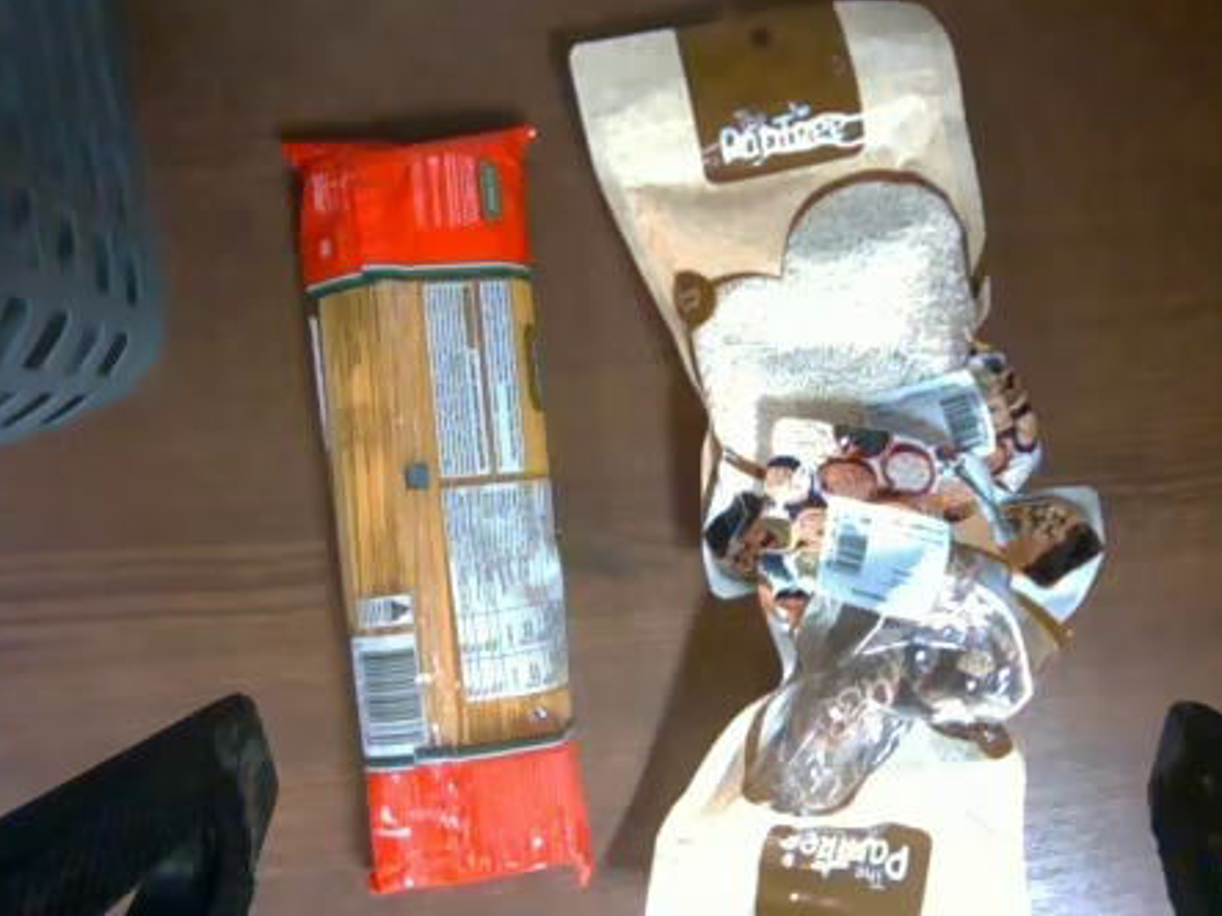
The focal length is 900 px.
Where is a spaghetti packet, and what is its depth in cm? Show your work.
Location: (442, 503)
Opposite edges: (337, 518), (549, 501)
Apparent size = √((549 - 337)² + (518 - 501)²) = 213 px
True size ≈ 8.0 cm
Depth = focal length × true size / apparent size = 900 × 8.0 / 213 = 33.8 cm
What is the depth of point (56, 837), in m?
0.066
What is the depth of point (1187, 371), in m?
0.412
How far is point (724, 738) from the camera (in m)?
0.353
